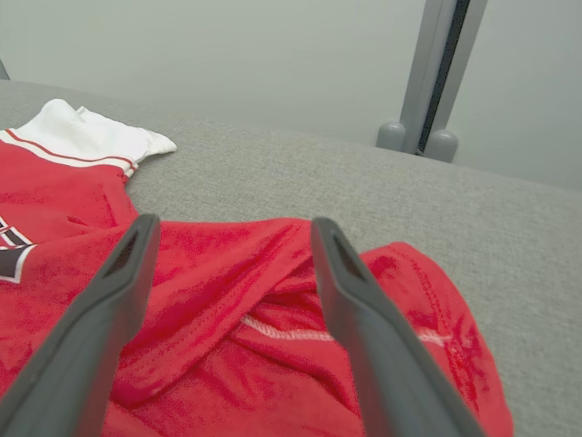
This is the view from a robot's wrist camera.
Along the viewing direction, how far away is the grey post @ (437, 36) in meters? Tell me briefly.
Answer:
Depth: 0.49 m.
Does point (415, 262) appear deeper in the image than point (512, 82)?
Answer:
No
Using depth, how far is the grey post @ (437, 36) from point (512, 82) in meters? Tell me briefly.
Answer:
Straight line: 0.11 m.
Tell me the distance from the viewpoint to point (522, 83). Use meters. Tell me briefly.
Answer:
Roughly 0.49 m.
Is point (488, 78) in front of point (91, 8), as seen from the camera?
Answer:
Yes
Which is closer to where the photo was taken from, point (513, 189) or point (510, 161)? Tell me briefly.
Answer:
Point (513, 189).
